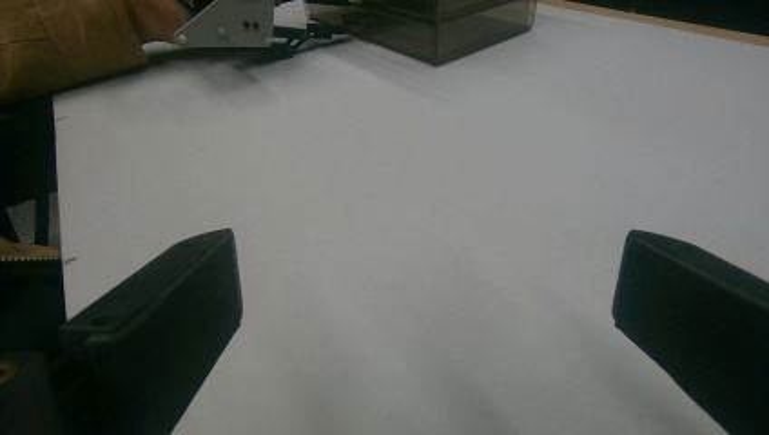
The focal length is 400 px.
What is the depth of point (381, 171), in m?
0.226
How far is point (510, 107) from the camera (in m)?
0.275
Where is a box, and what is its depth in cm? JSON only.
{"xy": [445, 28], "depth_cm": 32.4}
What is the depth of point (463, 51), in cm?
35.0
